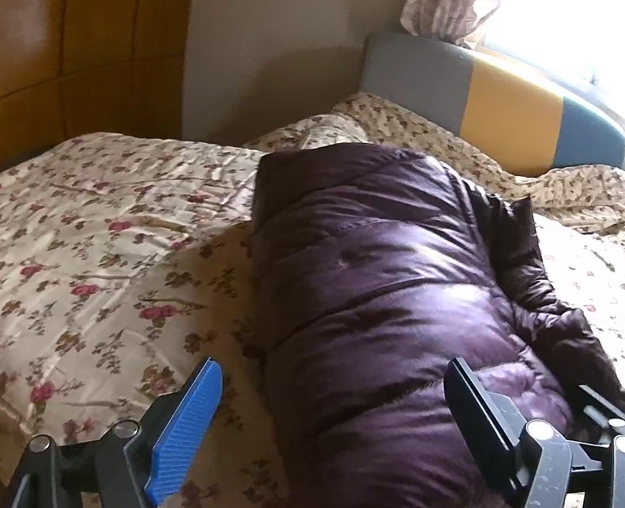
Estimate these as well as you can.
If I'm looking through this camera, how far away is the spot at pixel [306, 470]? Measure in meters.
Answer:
0.120
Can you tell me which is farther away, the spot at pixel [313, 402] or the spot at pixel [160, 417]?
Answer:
spot at pixel [313, 402]
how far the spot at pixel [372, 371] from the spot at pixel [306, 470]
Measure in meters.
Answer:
0.053
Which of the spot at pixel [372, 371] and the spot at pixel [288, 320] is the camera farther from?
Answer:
spot at pixel [288, 320]
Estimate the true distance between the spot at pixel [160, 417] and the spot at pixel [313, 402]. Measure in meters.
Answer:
0.075
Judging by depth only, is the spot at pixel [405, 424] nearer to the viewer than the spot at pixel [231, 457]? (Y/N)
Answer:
Y
